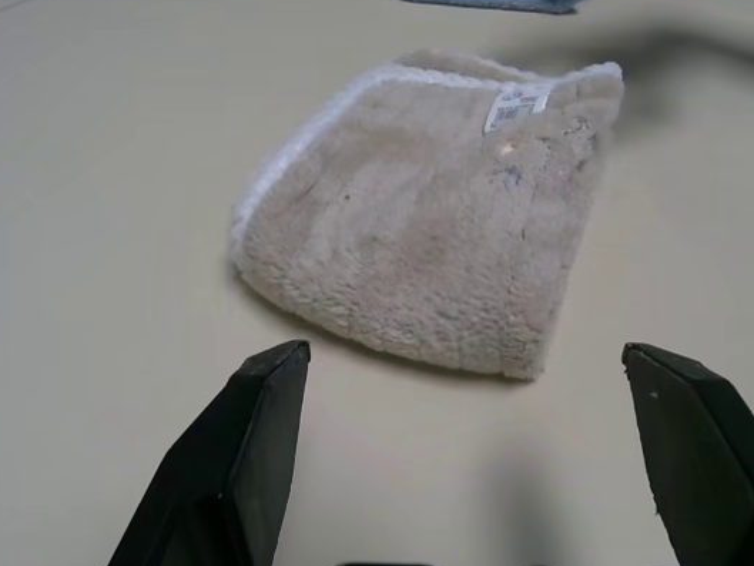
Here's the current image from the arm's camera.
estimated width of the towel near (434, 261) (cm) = 12.4
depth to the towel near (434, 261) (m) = 0.193
